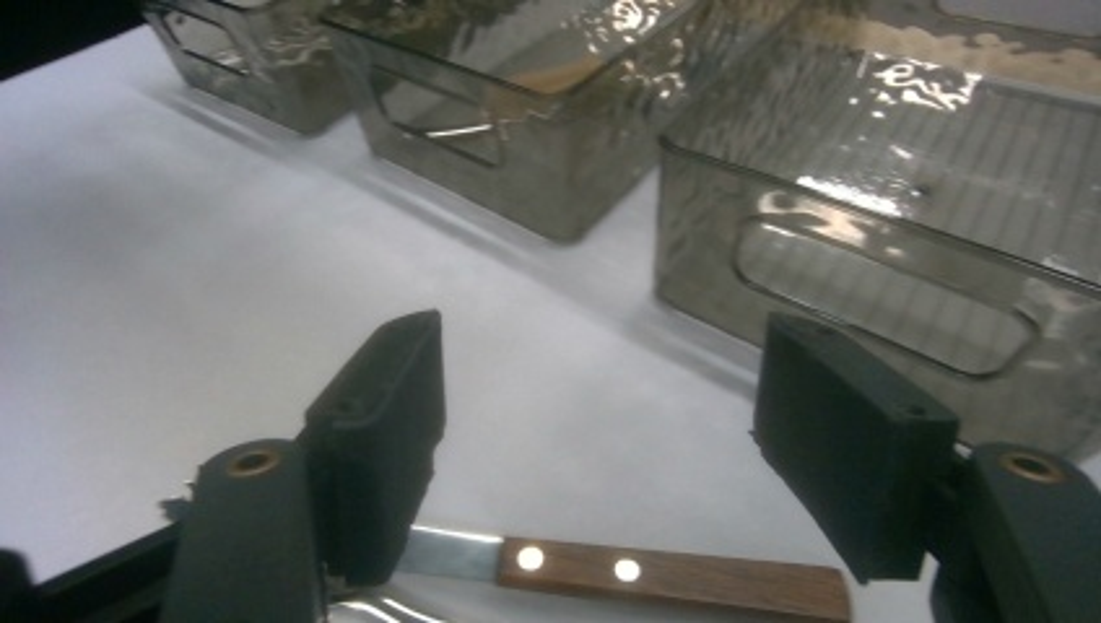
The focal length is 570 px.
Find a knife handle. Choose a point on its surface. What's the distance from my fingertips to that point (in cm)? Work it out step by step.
Where the fingertips would meet: pixel (594, 344), depth ≈ 11.2 cm
Knife handle: pixel (785, 590), depth ≈ 15.3 cm
Forward = object depth − fingertip depth = 15.3 − 11.2 = 4.1 cm
Right of the fingertips ≈ 5.6 cm
Down from the fingertips ≈ 7.0 cm
Straight-line distance = √(forward² + right² + down²) = √(4.1² + 5.6² + 7.0²) = 9.9 cm
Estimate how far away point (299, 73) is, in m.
0.32
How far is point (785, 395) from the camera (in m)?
0.09
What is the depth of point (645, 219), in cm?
27.4
